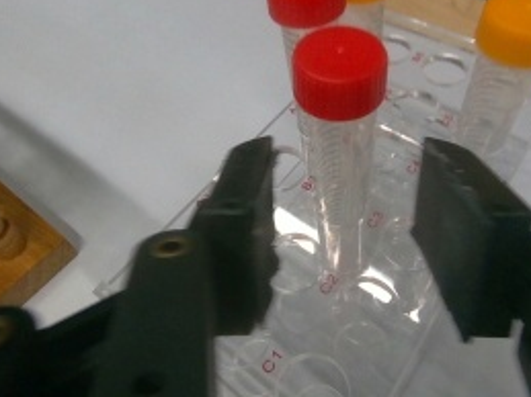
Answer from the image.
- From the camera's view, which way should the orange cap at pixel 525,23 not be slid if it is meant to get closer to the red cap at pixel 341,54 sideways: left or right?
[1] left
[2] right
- 2
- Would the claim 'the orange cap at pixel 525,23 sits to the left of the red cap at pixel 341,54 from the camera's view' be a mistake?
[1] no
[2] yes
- 2
